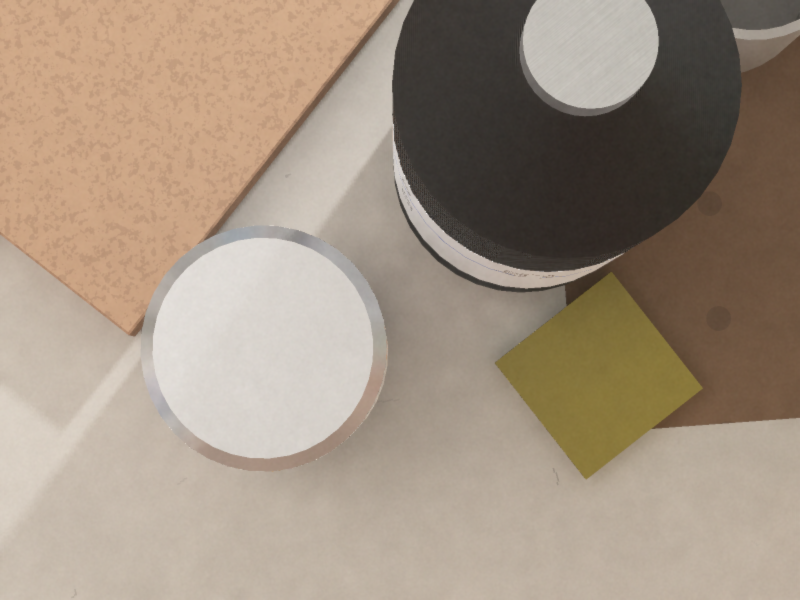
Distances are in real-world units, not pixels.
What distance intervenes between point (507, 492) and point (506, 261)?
0.188 meters

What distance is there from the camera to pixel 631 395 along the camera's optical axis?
866mm

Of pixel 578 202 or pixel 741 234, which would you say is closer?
pixel 578 202

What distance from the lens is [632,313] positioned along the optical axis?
34.13 inches

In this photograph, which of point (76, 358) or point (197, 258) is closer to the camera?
point (197, 258)

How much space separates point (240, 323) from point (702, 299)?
0.187m

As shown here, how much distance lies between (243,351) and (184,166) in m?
0.111

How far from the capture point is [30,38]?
0.854 meters

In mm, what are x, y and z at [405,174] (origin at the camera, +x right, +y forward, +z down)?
(2, 712, -35)

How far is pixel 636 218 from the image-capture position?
24.85 inches

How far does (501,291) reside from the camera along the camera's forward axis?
87.4 cm

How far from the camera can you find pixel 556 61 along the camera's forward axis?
564 millimetres

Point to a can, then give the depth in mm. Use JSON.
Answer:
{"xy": [264, 348], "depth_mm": 763}

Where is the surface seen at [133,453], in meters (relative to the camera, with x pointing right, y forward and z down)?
(-0.091, 0.872, 0.052)

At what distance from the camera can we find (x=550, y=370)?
866 millimetres

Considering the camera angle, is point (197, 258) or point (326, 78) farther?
point (326, 78)

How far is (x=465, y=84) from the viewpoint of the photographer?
24.01 inches

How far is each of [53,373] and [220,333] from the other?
12.8 cm
